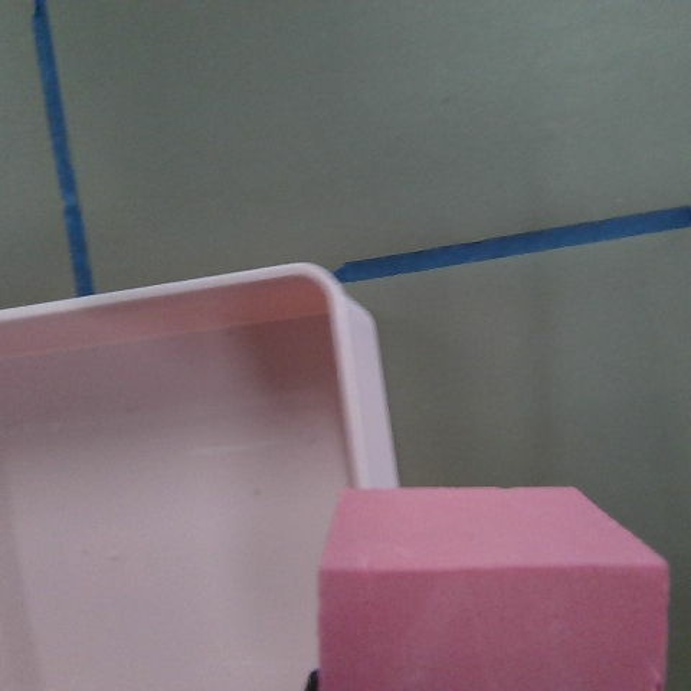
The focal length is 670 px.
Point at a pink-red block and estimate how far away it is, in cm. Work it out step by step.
Position in the image: (454, 589)
Endpoints: (320, 589), (668, 589)
Span in the image = 668 - 320 = 348 px
True span ≈ 4.8 cm
Distance from the camera = focal length × true span / span in the image = 670 × 4.8 / 348 = 9.2 cm
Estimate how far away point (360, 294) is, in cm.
33.2
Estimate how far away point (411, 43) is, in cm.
32.9
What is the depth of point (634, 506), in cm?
31.6
